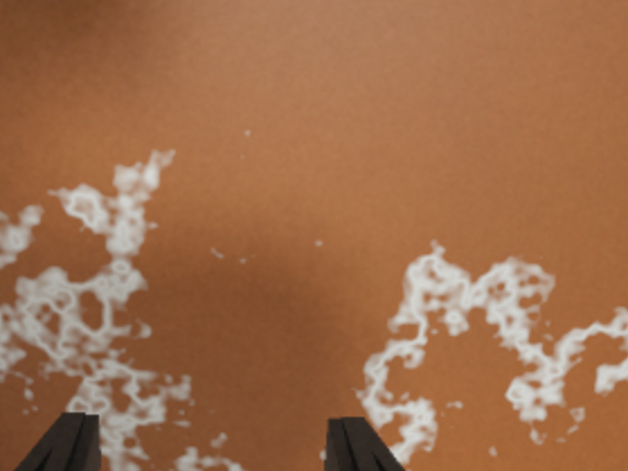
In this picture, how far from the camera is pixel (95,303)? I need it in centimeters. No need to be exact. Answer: 19
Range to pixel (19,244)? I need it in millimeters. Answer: 184
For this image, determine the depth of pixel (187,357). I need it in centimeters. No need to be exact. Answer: 20
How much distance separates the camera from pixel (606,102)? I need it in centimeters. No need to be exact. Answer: 19
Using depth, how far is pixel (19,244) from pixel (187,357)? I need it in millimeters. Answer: 49
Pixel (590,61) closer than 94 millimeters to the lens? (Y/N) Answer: N
